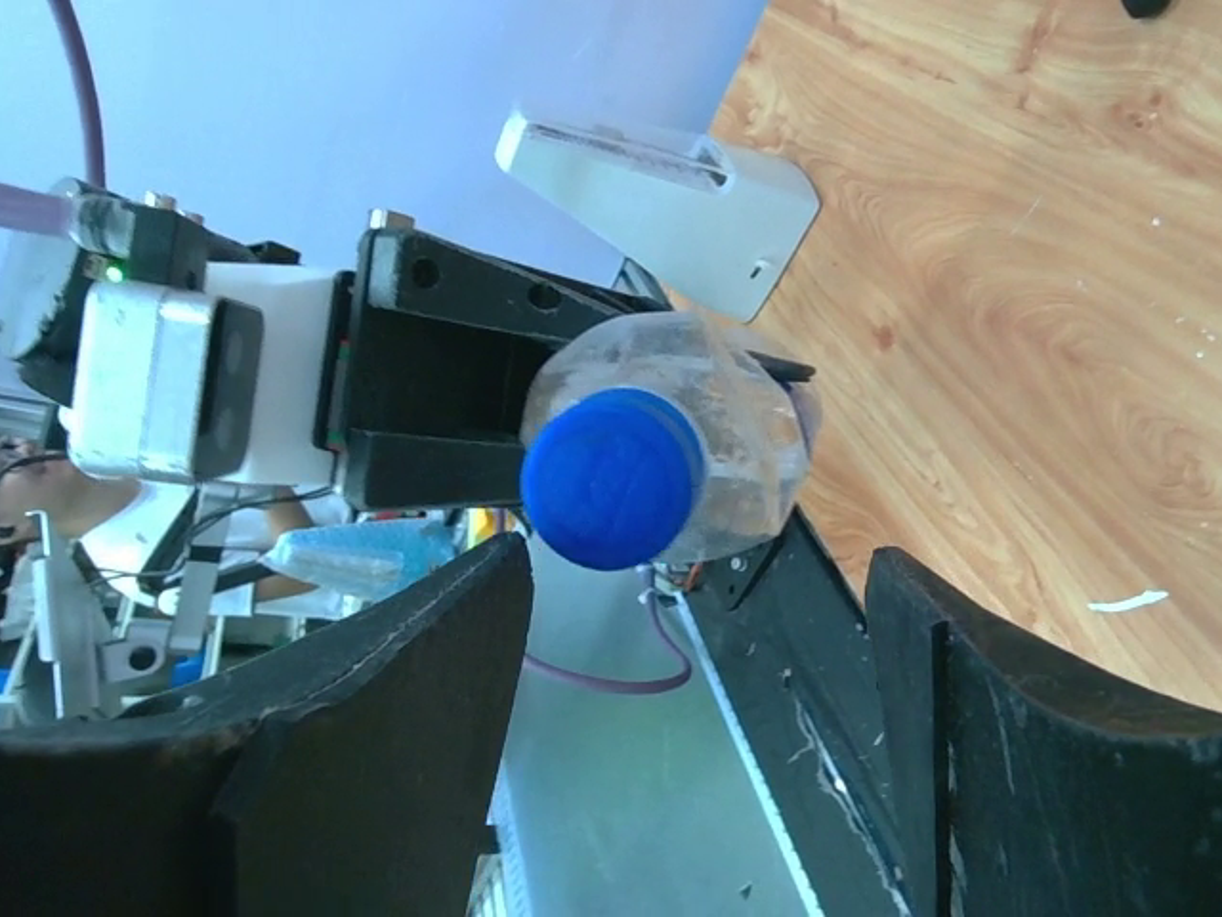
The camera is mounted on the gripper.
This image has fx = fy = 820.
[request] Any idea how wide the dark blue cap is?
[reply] About 3.1 centimetres.
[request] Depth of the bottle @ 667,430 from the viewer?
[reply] About 13.6 centimetres.
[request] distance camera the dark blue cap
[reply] About 13.7 centimetres.
